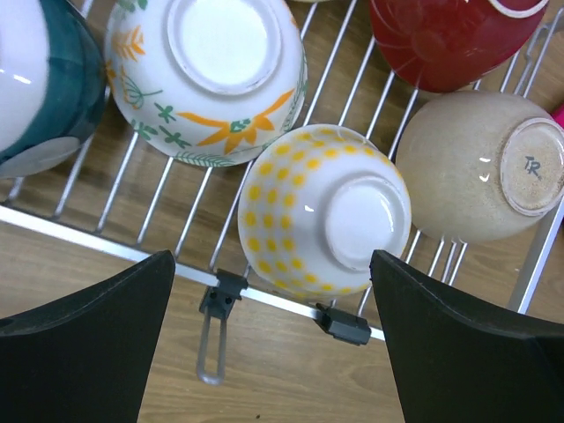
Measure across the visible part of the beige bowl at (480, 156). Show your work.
Actual size: about 10.0 cm
Edges: (480, 92), (480, 241)
Size in the image = 241 - 92 = 149 px
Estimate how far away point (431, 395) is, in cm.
8.8
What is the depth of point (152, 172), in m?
0.249
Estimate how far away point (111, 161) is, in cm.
24.1
